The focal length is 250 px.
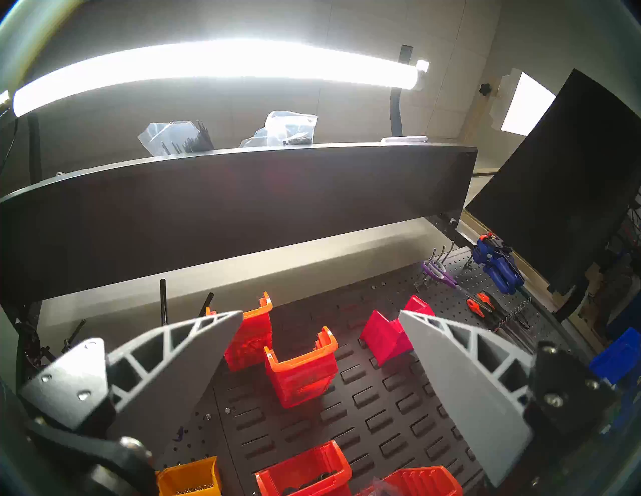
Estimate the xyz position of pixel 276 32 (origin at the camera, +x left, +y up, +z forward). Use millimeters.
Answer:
(248, 1246, 1211)

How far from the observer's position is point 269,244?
0.663 metres

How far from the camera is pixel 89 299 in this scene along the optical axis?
2.010 ft

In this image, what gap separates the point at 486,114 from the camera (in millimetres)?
974

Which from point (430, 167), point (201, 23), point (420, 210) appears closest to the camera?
point (430, 167)

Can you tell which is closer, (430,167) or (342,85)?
(430,167)

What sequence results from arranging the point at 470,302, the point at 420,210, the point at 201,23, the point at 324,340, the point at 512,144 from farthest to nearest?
the point at 512,144 → the point at 201,23 → the point at 420,210 → the point at 470,302 → the point at 324,340

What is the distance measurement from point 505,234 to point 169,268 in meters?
0.875

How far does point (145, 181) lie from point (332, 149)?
0.391m

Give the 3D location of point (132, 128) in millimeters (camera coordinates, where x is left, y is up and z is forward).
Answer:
(1101, 712, 1235)

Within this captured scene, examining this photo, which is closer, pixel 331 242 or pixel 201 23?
pixel 331 242

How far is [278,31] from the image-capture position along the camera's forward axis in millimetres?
1209

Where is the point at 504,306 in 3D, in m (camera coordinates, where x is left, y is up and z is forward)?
(-0.555, -0.173, 0.665)

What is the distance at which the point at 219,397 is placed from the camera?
0.416 metres

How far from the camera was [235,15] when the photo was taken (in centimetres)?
106.2

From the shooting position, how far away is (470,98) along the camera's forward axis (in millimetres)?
2119

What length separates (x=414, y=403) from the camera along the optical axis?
1.483 feet

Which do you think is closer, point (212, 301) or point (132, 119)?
point (212, 301)

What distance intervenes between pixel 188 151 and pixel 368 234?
29.22 inches

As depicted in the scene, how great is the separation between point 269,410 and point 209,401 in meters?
0.111

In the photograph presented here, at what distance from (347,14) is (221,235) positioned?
64.59 inches

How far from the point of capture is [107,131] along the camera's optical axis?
1.165m

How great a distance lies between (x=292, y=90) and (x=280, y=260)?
1272 millimetres
